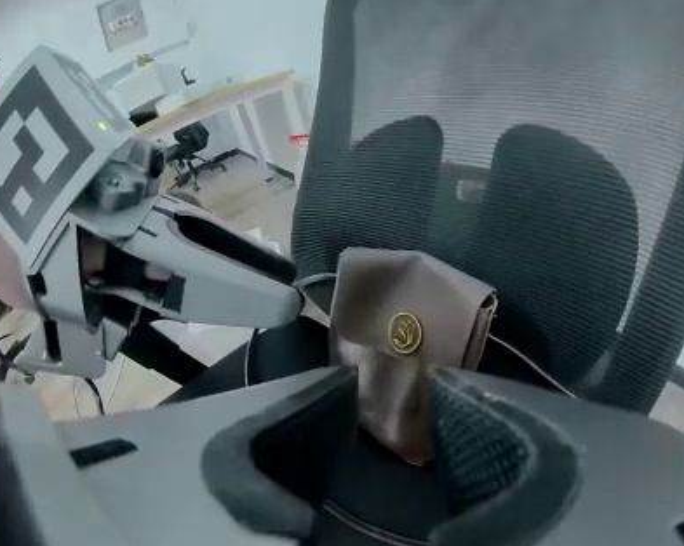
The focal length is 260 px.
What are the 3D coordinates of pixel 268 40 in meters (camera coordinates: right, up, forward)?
(-0.419, 1.126, 1.024)

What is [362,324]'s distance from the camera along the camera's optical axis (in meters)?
0.258

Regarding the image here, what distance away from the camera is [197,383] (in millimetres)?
339

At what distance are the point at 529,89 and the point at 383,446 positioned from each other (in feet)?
1.231

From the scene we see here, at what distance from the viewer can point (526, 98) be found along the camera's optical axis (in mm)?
153

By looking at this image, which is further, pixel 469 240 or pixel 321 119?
pixel 321 119

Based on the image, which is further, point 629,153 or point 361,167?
point 361,167

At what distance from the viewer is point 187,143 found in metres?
2.319

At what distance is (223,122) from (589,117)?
3342 mm

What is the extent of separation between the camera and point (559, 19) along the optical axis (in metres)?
0.115

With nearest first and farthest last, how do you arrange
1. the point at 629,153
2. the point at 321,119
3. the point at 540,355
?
the point at 629,153 → the point at 540,355 → the point at 321,119

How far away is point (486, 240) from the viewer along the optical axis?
0.651 feet

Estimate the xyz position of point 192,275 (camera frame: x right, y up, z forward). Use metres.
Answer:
(-0.073, -0.002, 0.124)

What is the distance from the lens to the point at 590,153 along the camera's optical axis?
12.7 centimetres

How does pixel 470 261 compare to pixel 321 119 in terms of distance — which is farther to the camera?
pixel 321 119

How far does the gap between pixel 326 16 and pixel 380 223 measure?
0.334 metres

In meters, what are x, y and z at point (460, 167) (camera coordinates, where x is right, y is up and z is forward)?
(0.103, 0.093, 0.204)

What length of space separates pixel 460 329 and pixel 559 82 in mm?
220

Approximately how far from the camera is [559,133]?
0.461 feet

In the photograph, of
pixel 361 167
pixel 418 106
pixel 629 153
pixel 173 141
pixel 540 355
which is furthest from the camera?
pixel 173 141

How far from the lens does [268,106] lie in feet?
5.086

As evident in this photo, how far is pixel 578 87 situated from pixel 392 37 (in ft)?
0.749

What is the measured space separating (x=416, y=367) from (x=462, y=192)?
0.167m
